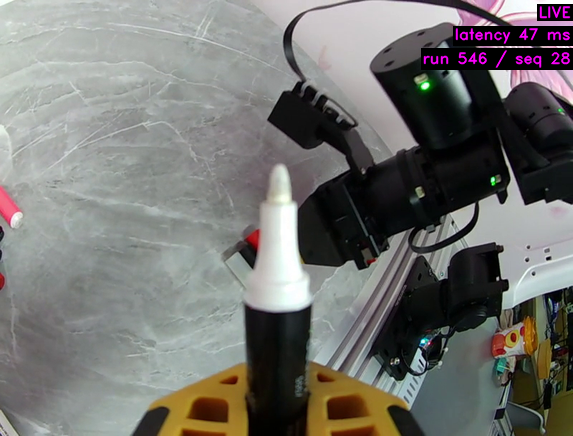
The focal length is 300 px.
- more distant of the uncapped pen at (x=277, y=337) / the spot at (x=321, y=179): the spot at (x=321, y=179)
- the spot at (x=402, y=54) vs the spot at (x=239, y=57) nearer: the spot at (x=402, y=54)
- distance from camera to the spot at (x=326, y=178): 15.3 inches
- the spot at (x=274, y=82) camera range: 16.4 inches
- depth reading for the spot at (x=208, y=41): 14.9 inches
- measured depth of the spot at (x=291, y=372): 2.4 inches
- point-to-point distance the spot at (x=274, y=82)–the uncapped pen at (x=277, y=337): 17.0 inches
